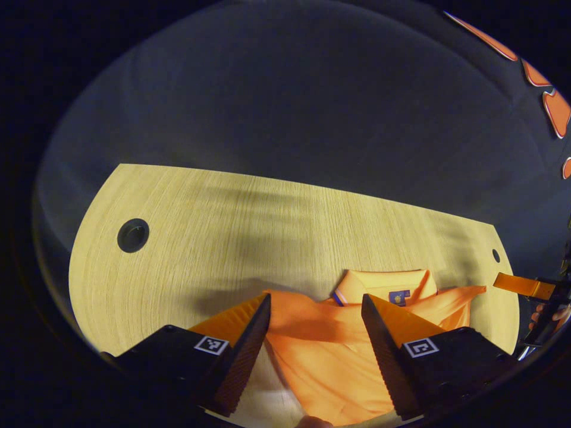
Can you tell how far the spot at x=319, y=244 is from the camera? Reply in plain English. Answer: The depth is 10.1 inches.
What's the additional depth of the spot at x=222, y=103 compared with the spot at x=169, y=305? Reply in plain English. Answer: I'd say 1.0 inches.
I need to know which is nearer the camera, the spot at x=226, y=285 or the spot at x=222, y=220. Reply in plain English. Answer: It's the spot at x=226, y=285.
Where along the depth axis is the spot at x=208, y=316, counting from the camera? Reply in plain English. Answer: Close to 6.7 inches.
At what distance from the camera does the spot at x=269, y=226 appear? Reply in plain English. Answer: I'd estimate 10.3 inches.
